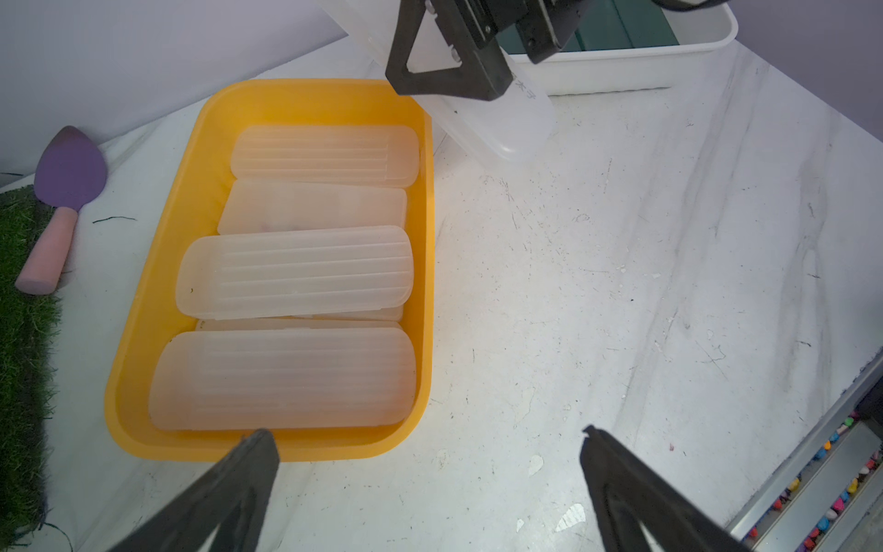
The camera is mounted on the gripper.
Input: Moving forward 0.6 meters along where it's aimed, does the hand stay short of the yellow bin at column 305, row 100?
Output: no
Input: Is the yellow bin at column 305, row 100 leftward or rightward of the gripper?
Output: left
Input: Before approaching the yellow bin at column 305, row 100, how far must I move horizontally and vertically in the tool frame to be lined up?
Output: left: 0.153 meters / up: 0.092 meters
